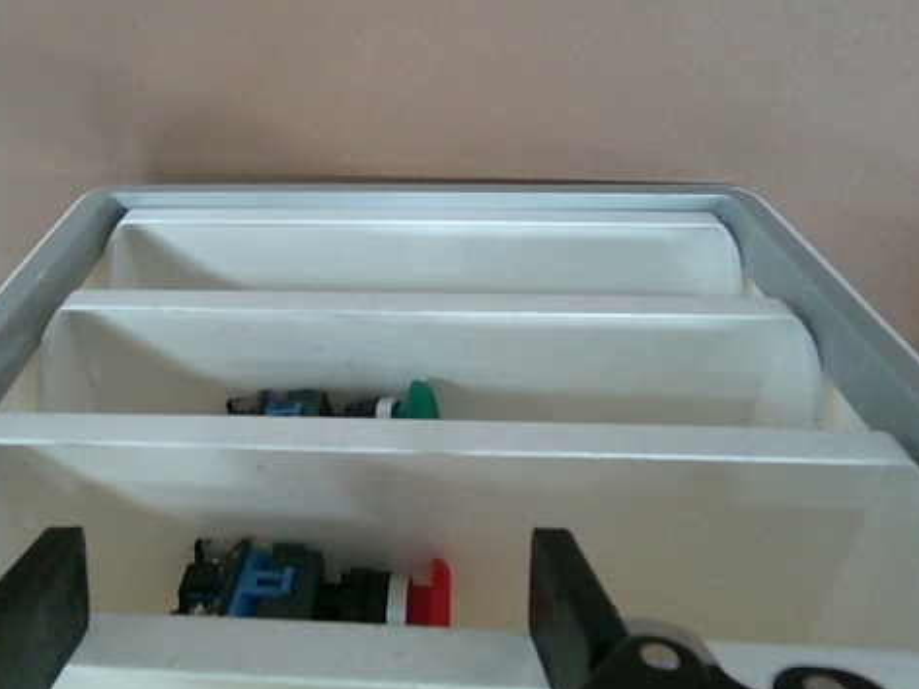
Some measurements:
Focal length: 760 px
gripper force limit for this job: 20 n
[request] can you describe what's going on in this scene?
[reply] a row of off-white bins or compartments sits inside a grey frame against a plain tan surface. two of them hold small push-button-like parts, one with a red end and one with a green end. dark gripper fingers reach in at the bottom of the view.
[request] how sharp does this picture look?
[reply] a bit soft and grainy
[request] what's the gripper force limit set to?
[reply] the gripper force limit is 20 n.
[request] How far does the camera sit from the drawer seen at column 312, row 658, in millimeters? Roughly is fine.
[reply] Depth: 149 mm.
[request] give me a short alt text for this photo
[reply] a gripper's view of pale storage compartments holding a red-tipped part and a green-tipped part.
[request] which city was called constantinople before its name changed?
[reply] istanbul was formerly called constantinople.
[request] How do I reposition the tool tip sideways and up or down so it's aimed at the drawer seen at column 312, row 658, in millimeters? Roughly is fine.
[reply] Move the gripper 2 mm right and 10 mm down.
